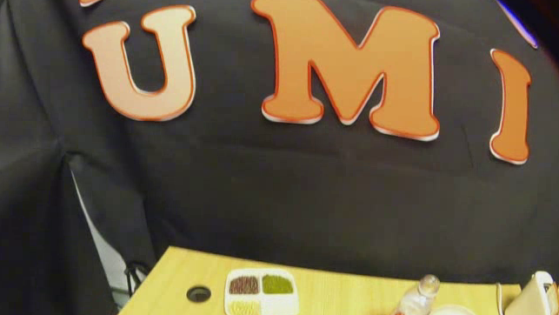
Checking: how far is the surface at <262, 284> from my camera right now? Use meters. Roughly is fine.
Depth: 0.54 m.
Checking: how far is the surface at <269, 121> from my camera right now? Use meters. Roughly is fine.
Depth: 0.54 m.
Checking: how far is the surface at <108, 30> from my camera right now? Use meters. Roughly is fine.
Depth: 0.50 m.
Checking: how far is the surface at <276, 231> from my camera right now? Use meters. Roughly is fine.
Depth: 0.64 m.
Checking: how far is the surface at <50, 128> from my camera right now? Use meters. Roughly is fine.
Depth: 0.63 m.
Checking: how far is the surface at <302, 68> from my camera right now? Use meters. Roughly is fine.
Depth: 0.48 m.
